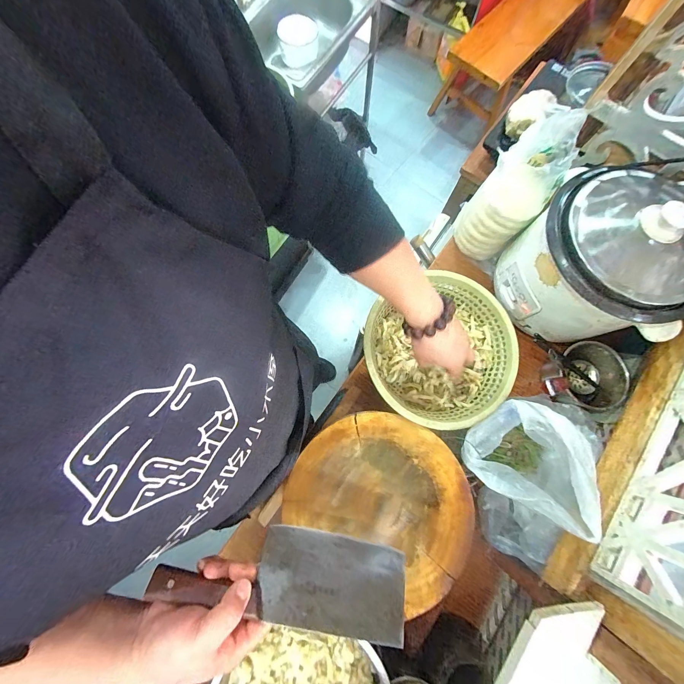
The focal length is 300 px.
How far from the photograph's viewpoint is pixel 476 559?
1.874 ft

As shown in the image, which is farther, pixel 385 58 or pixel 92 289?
pixel 385 58

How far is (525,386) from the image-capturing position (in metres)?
0.664

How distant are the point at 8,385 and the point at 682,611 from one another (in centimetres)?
59.6

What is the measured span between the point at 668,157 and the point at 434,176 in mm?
1368

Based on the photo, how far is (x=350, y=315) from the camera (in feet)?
4.857

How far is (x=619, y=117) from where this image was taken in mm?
496

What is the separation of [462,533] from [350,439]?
0.748ft

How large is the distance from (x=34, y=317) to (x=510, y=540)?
2.302 ft

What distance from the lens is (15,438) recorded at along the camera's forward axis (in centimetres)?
13.6

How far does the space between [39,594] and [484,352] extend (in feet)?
2.010

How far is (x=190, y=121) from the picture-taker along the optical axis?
6.24 inches

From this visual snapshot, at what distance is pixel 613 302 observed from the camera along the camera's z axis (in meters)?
0.458

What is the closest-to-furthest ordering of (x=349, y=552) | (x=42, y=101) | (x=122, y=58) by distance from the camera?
(x=42, y=101)
(x=122, y=58)
(x=349, y=552)

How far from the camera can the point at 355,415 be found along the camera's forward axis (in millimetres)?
511

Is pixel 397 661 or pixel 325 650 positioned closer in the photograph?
pixel 325 650

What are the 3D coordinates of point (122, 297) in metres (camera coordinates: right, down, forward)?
(-0.109, -0.022, 0.149)

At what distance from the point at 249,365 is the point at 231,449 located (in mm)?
74

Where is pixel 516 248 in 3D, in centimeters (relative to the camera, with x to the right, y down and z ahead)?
(34.4, -18.5, 59.2)

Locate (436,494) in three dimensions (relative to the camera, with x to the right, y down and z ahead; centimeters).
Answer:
(15.1, 24.5, 48.3)

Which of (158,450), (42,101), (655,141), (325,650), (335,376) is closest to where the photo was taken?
(42,101)

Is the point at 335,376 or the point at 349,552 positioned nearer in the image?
the point at 349,552

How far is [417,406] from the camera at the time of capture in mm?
566
